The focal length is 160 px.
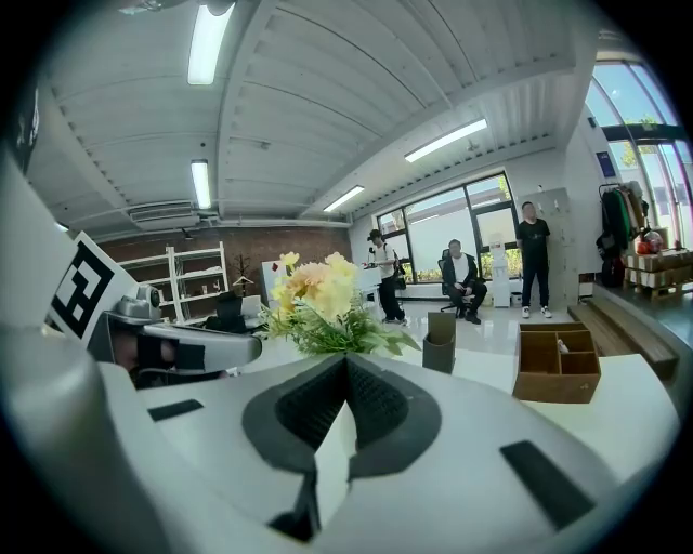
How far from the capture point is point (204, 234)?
2842 millimetres

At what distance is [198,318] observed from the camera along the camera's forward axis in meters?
2.536

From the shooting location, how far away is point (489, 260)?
267.1cm

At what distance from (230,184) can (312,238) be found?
255.2cm

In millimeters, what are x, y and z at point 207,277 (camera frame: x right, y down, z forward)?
(-2788, 56, 2685)

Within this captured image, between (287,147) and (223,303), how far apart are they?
2636 millimetres

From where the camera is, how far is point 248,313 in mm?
2770

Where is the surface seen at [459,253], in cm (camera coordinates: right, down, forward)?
(176.6, -33.0, 225.3)

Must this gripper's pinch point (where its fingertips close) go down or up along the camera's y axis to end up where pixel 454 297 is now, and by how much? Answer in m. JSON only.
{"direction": "down", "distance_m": 0.283}

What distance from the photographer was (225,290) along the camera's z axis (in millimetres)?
2688

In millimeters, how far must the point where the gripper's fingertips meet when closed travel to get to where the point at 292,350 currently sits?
2592

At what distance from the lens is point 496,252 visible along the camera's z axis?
2.181 metres

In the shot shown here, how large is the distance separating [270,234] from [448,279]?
13.057ft

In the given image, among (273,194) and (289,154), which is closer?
(289,154)

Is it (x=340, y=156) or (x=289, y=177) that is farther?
(x=289, y=177)

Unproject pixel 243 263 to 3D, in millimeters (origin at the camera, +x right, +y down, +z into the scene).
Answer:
(-2158, -235, 3065)

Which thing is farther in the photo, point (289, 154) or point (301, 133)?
point (289, 154)

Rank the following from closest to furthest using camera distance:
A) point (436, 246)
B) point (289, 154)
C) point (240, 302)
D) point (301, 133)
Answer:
point (301, 133)
point (289, 154)
point (240, 302)
point (436, 246)

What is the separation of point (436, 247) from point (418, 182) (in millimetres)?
1566

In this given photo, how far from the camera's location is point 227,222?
9.541ft

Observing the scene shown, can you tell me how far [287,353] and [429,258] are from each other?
3.594 metres

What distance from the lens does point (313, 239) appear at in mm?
4520

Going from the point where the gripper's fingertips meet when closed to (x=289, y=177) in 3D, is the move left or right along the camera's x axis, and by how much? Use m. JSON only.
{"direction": "left", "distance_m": 1.003}

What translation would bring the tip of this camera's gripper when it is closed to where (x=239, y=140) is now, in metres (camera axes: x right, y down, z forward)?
(-1.281, -1.678, 1.311)

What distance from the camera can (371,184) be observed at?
329.3 centimetres

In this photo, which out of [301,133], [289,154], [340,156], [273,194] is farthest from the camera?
[273,194]

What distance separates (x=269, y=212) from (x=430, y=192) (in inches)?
152.50
